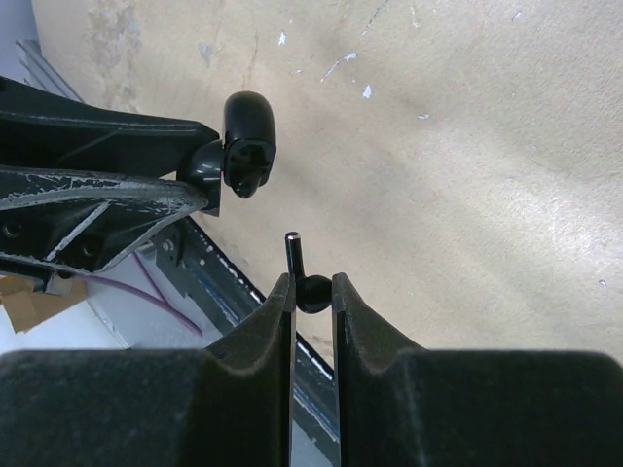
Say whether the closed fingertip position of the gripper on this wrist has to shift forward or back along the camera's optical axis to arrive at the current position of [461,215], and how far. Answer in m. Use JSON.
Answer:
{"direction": "forward", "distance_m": 0.059}

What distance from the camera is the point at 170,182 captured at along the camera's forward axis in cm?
13.8

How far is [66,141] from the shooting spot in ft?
0.476

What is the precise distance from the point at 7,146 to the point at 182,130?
68mm

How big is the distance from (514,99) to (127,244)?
7.26 inches

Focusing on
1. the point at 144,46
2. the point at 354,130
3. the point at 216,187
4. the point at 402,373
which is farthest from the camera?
the point at 144,46

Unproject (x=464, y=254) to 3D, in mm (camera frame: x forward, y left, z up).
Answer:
(217, -84, -9)

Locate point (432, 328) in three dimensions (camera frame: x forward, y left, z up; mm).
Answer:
(254, -76, -60)

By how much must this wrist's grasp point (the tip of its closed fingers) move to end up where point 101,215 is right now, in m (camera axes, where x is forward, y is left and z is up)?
(0.011, 0.090, 0.026)

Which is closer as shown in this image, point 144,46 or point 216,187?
point 216,187

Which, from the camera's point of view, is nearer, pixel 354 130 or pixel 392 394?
pixel 392 394

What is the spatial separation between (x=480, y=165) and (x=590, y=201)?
0.050 meters

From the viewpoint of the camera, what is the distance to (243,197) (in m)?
0.173

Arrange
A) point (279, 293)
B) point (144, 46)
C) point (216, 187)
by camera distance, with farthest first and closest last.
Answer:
1. point (144, 46)
2. point (216, 187)
3. point (279, 293)

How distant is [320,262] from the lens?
30.3 cm

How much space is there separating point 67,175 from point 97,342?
1035 mm

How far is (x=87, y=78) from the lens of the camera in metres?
0.452

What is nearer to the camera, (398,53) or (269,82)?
(398,53)

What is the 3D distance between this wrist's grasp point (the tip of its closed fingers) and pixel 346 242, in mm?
128

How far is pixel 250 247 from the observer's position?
0.361 meters

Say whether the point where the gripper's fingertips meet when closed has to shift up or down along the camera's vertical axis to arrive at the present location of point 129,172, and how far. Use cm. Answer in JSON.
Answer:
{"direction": "up", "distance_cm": 4.3}

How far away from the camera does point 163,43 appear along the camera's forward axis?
32.6 centimetres

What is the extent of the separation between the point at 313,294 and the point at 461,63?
0.424 ft

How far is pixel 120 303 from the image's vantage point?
0.722 meters

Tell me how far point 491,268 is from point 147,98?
351 millimetres

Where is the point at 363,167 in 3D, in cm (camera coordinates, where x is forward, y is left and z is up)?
(24.0, -2.9, 4.4)

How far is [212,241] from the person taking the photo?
405mm
